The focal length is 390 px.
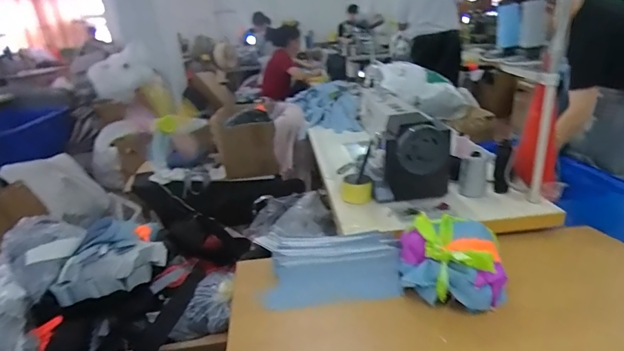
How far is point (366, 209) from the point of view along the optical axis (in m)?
0.96

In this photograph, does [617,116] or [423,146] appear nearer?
[423,146]

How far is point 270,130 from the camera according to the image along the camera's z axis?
1.79 m

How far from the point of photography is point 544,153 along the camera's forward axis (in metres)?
0.90

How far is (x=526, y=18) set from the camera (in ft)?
2.98

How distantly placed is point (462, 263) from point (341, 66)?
2452mm

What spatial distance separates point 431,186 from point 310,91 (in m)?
1.35

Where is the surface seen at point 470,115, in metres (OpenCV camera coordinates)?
(0.776, -0.295, 1.883)

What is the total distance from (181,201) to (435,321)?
1.60m

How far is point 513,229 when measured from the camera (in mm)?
835

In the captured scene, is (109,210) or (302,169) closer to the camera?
(302,169)

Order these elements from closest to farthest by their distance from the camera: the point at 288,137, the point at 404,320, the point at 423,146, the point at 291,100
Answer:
the point at 404,320 → the point at 423,146 → the point at 288,137 → the point at 291,100

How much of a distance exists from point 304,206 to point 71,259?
596 millimetres

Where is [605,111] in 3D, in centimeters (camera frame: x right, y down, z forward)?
(103.7, -22.7, 136.0)

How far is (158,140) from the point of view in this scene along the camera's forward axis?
6.236ft

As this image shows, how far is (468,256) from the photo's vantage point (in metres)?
0.61

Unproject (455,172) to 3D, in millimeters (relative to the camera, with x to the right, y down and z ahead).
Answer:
(372, -8, 998)

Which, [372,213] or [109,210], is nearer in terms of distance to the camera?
[372,213]

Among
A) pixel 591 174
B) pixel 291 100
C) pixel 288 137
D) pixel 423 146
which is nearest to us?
pixel 423 146

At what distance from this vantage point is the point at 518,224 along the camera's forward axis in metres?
0.84

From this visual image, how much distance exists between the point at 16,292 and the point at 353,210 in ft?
2.58

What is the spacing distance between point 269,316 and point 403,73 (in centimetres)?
139.0

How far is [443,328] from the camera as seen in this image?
2.011 ft
